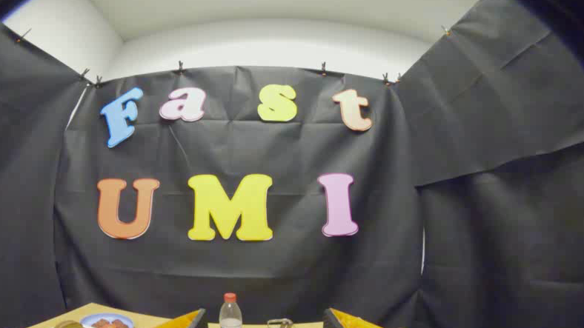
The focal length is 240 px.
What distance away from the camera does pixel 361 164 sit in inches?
42.58

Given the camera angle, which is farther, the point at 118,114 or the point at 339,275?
the point at 118,114

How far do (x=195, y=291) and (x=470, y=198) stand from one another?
1.211 meters

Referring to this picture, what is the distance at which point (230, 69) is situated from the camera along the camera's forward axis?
1.191m

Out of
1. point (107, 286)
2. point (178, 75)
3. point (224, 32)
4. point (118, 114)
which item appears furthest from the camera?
point (224, 32)

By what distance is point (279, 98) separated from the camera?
1.177 m

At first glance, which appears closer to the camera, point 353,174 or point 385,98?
point 353,174

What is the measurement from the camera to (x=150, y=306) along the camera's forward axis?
687 mm

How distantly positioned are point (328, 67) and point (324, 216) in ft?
3.243

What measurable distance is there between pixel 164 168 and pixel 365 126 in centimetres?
99.1

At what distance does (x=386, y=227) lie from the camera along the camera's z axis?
3.235ft

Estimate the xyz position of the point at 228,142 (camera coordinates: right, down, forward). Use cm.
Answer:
(-28.1, -11.7, 105.0)

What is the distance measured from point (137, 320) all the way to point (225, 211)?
2.101 ft

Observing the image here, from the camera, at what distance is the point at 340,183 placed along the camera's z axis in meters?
1.048

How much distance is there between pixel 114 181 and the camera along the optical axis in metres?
0.875

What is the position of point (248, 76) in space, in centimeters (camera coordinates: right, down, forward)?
(-21.9, -55.2, 119.6)

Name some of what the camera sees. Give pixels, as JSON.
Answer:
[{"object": "clear plastic bottle", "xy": [230, 324]}]

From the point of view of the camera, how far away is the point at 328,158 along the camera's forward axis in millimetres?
1100
